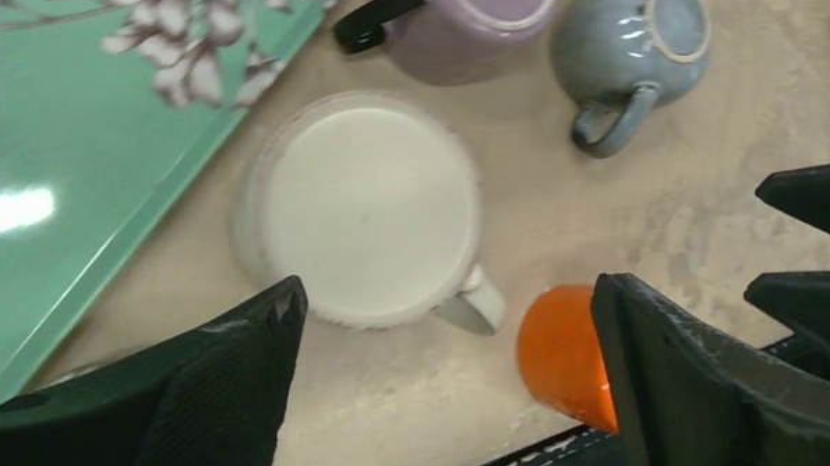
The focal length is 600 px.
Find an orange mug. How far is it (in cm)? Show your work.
Location: (561, 364)
Endpoints: (549, 290), (572, 416)
Apparent size = √((572 − 549)² + (416 − 290)²) = 128 px
Physical size ≈ 7.9 cm
Depth = focal length × physical size ÷ apparent size = 600 × 7.9 ÷ 128 = 37.0 cm
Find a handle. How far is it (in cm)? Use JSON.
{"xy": [360, 32], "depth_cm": 31.7}
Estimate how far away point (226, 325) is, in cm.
10.7
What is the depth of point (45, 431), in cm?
6.2
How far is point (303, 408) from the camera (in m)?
0.329
